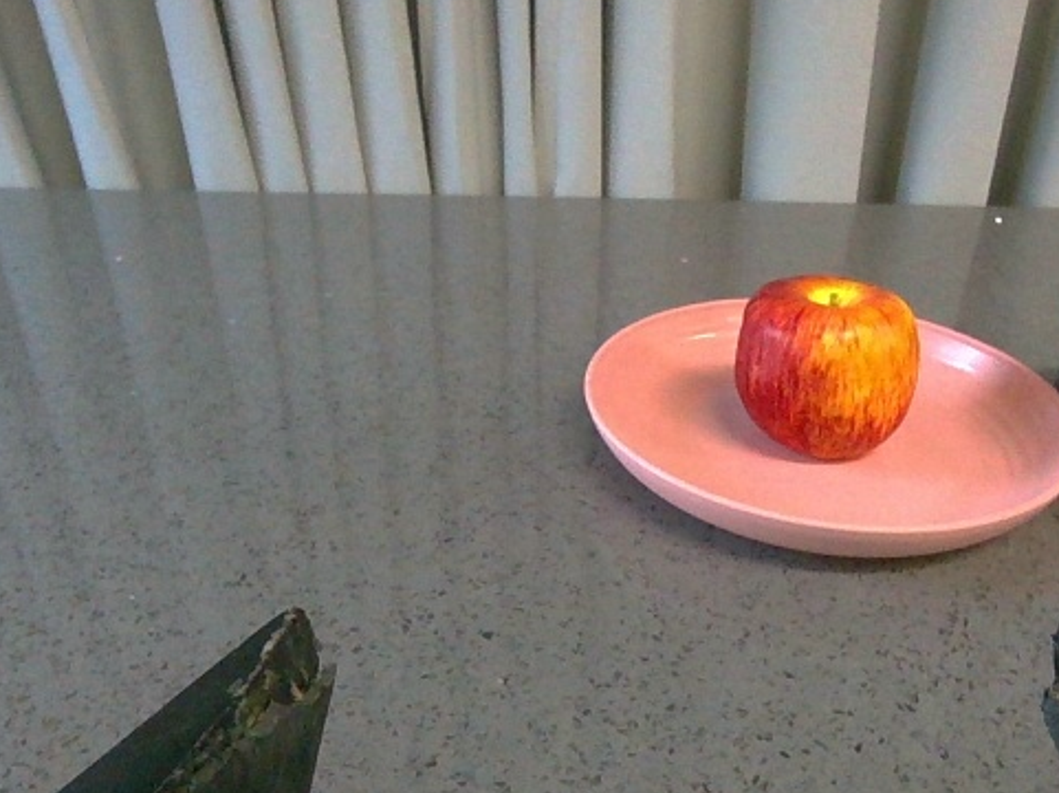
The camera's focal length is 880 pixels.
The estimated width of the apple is 6.8 cm.
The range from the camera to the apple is 31.7 cm.
